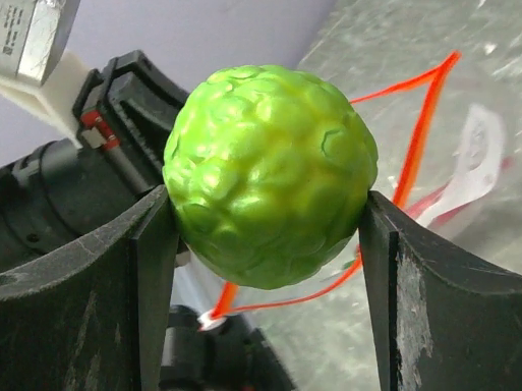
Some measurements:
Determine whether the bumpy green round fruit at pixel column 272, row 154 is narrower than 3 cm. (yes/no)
No

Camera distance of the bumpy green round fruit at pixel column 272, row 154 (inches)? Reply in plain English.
Seen from the camera, the bumpy green round fruit at pixel column 272, row 154 lies at a depth of 4.6 in.

